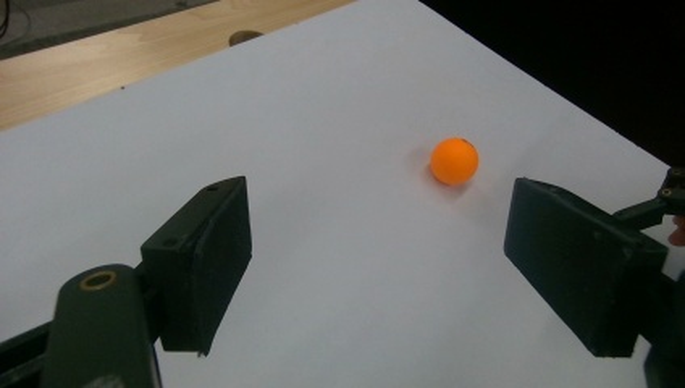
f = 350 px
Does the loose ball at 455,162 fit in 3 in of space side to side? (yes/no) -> Yes
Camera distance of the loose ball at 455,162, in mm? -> 291
